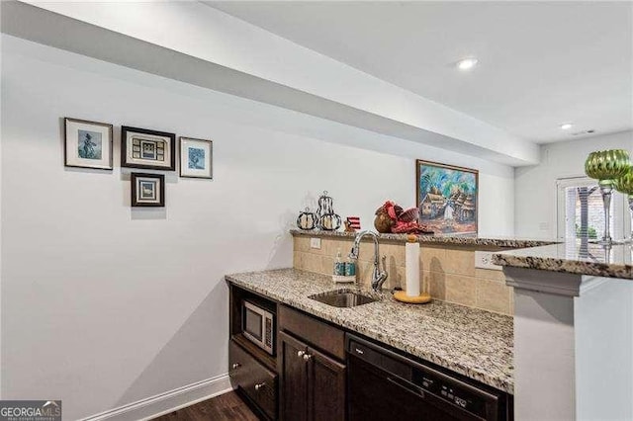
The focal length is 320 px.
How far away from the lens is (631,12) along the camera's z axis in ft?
6.32

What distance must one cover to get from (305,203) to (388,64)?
134cm

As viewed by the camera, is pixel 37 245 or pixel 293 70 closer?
pixel 37 245

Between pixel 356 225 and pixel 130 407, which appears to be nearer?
pixel 130 407

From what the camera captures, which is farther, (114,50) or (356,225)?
(356,225)

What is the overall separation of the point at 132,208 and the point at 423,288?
185 centimetres

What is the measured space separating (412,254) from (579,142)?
4.93m

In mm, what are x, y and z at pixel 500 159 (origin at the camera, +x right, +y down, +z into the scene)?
(2819, -778, 4875)

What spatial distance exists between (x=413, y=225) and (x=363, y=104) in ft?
3.94

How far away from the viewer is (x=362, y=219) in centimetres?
340

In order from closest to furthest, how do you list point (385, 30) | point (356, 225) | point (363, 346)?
point (363, 346)
point (385, 30)
point (356, 225)

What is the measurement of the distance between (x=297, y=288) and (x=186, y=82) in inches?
62.5

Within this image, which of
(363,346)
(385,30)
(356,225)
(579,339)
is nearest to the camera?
(579,339)

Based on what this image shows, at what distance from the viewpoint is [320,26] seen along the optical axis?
6.64ft

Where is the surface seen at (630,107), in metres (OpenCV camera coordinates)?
(3.46, -1.14, 3.52)

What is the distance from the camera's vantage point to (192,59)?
183 cm

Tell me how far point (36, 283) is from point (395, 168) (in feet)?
10.8

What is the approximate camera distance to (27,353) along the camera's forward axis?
67.6 inches

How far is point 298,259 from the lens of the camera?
9.13 ft

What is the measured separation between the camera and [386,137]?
11.9 feet

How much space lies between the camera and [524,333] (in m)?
0.83

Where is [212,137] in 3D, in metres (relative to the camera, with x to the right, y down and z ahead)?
(-0.77, -0.54, 2.36)

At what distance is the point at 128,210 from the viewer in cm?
202
